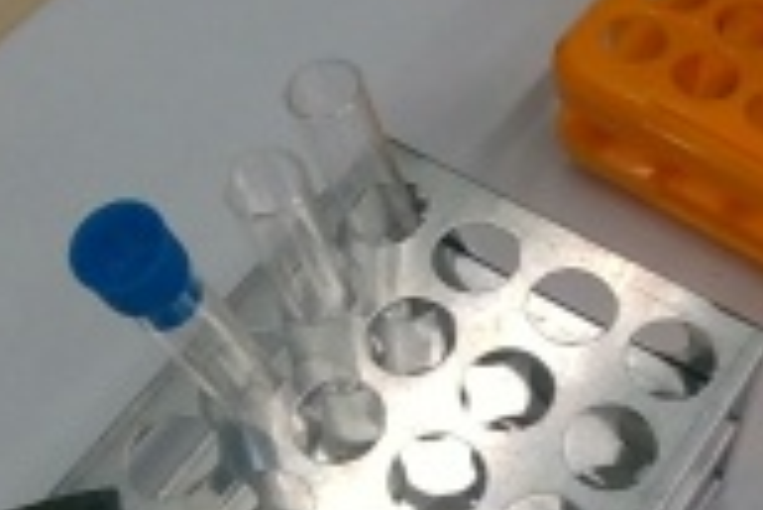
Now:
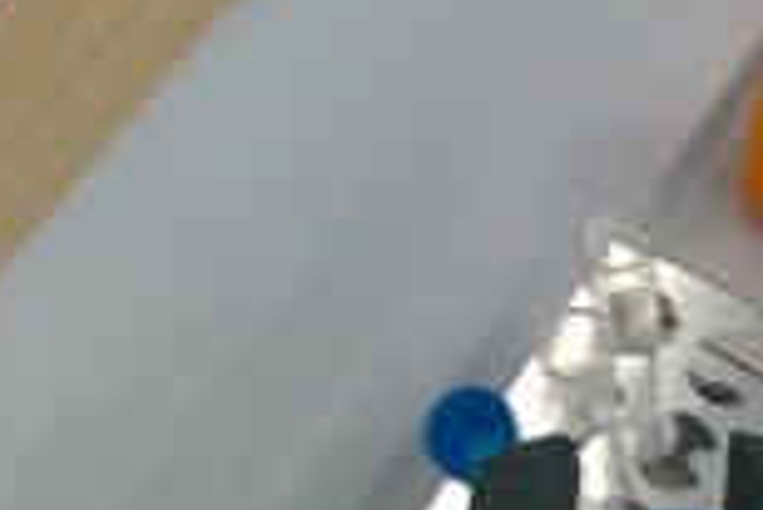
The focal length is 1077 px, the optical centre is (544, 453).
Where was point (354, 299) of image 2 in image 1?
hidden
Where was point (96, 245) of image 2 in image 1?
out of view
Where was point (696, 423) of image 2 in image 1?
[436, 310]
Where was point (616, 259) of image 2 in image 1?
[325, 111]
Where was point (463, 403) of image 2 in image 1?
[115, 215]
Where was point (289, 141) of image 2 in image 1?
[117, 96]
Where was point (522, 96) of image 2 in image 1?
[355, 59]
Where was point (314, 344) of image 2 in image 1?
hidden
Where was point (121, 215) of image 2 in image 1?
out of view
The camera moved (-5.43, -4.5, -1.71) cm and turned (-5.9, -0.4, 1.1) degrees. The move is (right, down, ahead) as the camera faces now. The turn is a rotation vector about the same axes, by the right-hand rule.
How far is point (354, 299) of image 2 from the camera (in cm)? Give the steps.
In image 1: hidden, so can't triangulate
Estimated depth ≈ 32.8 cm
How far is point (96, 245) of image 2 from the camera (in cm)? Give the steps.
In image 1: out of view, so can't triangulate
Estimated depth ≈ 33.6 cm
